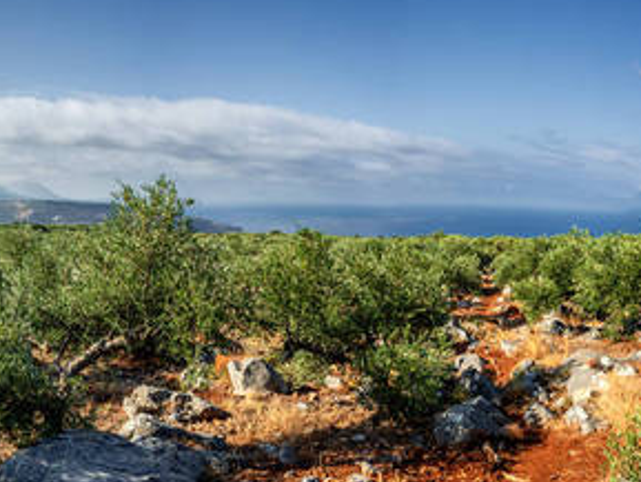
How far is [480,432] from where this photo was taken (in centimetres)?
1731

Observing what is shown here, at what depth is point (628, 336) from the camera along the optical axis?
28093mm

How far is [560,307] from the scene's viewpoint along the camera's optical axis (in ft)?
115

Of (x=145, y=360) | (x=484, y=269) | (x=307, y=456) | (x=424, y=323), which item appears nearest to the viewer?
(x=307, y=456)

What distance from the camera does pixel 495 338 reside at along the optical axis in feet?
101

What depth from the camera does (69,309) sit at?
53.9 ft

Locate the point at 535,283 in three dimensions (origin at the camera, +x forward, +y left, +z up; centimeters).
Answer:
(3368, -1254, -259)

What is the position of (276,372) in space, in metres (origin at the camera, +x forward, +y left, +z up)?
(22.19, 1.86, -5.35)

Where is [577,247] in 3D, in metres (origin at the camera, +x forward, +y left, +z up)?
(36.31, -16.07, -0.53)

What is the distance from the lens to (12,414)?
12.0 meters

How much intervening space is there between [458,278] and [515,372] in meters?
21.0

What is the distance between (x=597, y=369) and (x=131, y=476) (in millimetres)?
16526

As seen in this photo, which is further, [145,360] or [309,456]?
[145,360]

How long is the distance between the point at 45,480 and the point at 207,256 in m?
9.25

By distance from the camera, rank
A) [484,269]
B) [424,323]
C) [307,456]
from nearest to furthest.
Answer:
1. [307,456]
2. [424,323]
3. [484,269]

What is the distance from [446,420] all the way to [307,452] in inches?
179

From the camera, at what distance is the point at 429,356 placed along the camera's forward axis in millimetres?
17064

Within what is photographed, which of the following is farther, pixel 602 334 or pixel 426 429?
pixel 602 334

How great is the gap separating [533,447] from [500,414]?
1.93 m

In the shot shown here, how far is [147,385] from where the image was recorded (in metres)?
21.9

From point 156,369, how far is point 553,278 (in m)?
24.0

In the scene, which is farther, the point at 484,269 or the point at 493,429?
the point at 484,269

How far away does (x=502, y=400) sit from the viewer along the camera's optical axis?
67.9 ft
